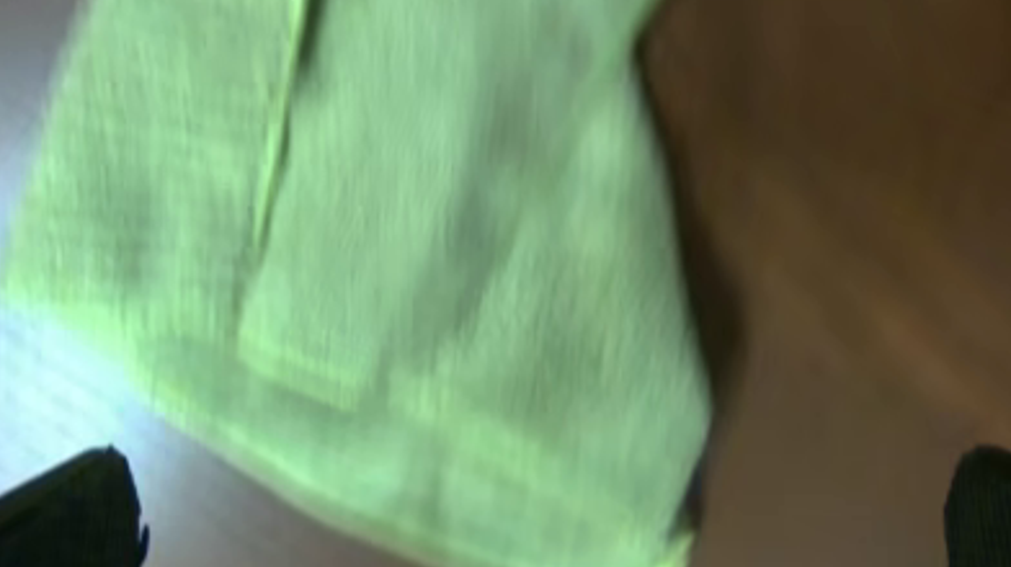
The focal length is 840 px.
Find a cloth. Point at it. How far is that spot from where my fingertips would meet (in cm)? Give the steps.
Where the fingertips would meet: at (527, 520), depth ≈ 9.5 cm
Cloth: at (344, 225), depth ≈ 21.1 cm
Forward = object depth - fingertip depth = 21.1 - 9.5 = 11.6 cm
Right of the fingertips ≈ -4.6 cm
Down from the fingertips ≈ -3.2 cm
Total distance = √(forward² + right² + down²) = √(11.6² + (-4.6)² + (-3.2)²) = 12.9 cm
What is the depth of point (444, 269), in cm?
21.7
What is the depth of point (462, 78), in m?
0.208
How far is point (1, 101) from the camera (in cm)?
23.2
